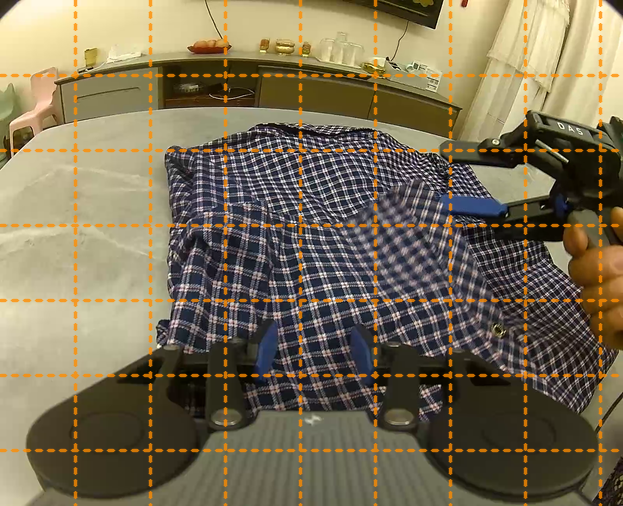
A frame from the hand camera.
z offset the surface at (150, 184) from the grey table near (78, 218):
5.2 centimetres
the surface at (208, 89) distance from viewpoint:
120.7 centimetres
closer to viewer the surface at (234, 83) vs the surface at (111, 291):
the surface at (111, 291)
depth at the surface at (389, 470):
4.6 centimetres
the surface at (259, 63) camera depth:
109.3 centimetres
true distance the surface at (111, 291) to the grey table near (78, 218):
10.6 centimetres
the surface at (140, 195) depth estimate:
23.8 centimetres
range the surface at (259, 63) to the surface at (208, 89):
31.0 centimetres
